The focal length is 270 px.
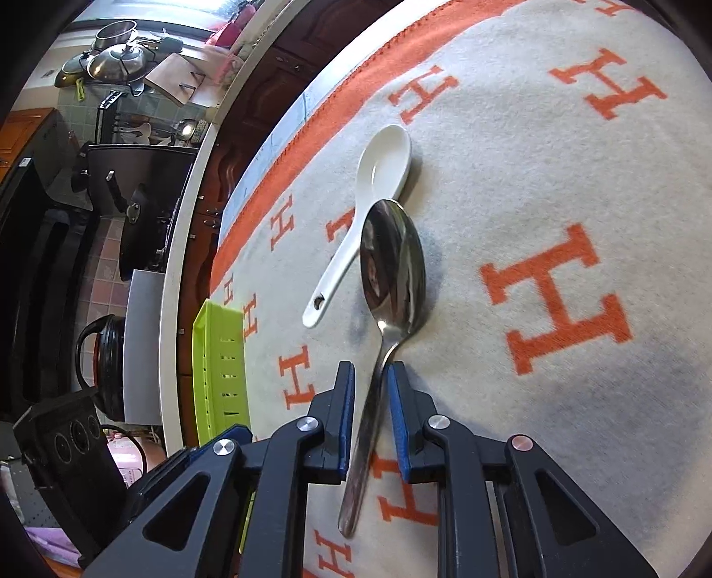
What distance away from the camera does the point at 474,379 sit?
100mm

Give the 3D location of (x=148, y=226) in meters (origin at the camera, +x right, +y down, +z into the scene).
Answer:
(-0.688, -0.246, 0.620)

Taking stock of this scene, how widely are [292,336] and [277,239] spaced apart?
103 millimetres

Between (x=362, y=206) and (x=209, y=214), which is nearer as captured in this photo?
(x=362, y=206)

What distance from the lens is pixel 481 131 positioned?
10.5 centimetres

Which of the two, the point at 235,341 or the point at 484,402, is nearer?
the point at 484,402

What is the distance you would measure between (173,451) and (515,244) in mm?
600

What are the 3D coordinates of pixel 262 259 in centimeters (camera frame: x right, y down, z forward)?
(-11.2, -4.9, 27.1)

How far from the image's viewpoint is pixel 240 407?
262 millimetres

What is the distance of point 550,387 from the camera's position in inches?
3.04

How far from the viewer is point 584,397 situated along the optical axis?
0.221 feet

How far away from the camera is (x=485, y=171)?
104mm

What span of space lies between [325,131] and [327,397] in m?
0.232

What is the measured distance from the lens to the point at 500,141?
0.098 m

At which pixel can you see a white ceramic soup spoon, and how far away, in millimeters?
(369, 195), 148 millimeters

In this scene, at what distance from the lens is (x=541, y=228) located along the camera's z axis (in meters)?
0.085

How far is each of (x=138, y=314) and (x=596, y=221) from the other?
0.713 metres

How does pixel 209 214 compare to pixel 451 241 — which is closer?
pixel 451 241
